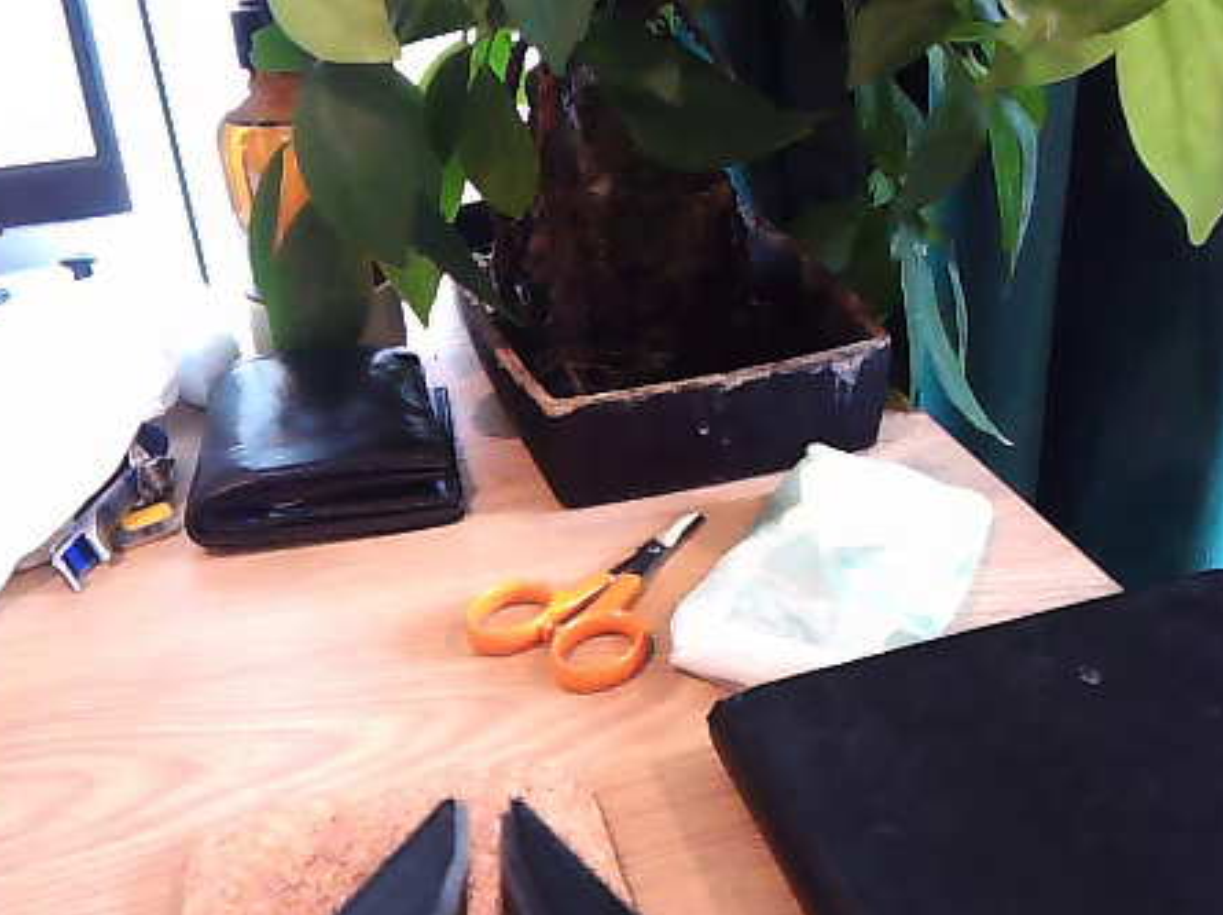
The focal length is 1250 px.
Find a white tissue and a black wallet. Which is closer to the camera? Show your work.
White tissue: pixel (858, 561), depth: about 33.4 cm
Black wallet: pixel (331, 457), depth: about 42.4 cm
Depths: 33.4 < 42.4
Closer to the camera: white tissue
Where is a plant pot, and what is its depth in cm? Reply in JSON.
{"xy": [606, 446], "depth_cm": 41.2}
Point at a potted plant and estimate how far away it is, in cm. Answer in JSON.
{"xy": [649, 322], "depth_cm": 47.9}
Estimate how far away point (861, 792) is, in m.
0.262
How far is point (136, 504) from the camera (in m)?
0.454
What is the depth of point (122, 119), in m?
0.387
